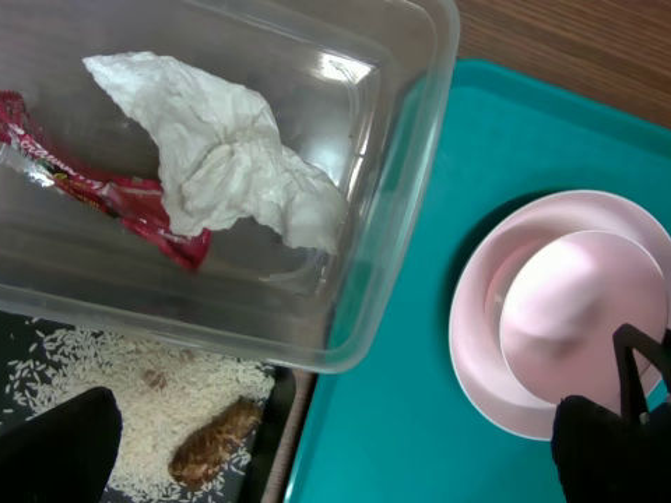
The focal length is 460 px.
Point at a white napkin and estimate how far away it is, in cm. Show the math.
Position in the image: (235, 176)
Edges: (166, 192), (269, 107)
Size in pixels = sqrt((269 - 166)**2 + (192 - 107)**2) = 134 px
Actual size ~ 8.0 cm
Depth = focal length * actual size / size in pixels = 460 * 8.0 / 134 = 27.5 cm
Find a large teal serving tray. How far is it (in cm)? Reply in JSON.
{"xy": [400, 445], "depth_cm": 34.6}
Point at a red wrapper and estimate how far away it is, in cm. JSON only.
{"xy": [127, 196], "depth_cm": 25.5}
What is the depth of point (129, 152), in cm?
28.5
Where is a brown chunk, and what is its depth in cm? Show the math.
Position in the image: (204, 452)
Edges: (200, 428), (230, 454)
Size in pixels = sqrt((230 - 200)**2 + (454 - 428)**2) = 40 px
Actual size ~ 2.6 cm
Depth = focal length * actual size / size in pixels = 460 * 2.6 / 40 = 29.9 cm
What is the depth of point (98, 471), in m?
0.088
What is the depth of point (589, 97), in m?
0.328
